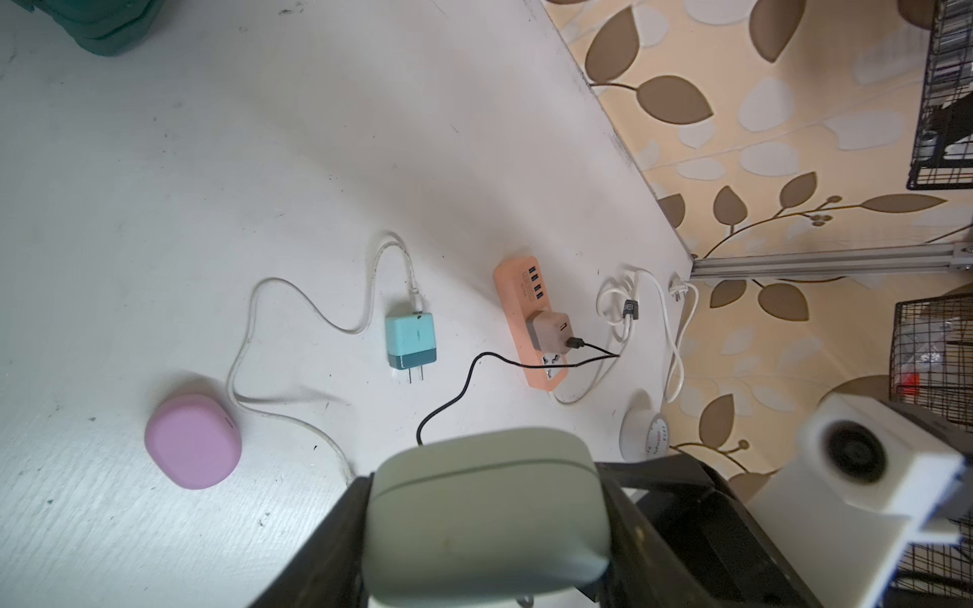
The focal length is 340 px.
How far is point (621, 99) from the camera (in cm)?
53.4
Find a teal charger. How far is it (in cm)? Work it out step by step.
Location: (410, 334)
Opposite edges: (386, 343), (435, 338)
Size in pixels = √((435 - 386)² + (343 - 338)²) = 49 px
Real size ≈ 4.3 cm
Depth = focal length × real size / size in pixels = 340 × 4.3 / 49 = 29.8 cm
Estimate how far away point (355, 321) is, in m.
0.30
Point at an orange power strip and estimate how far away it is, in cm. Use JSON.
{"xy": [522, 288], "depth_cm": 38.7}
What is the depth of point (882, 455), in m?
0.14
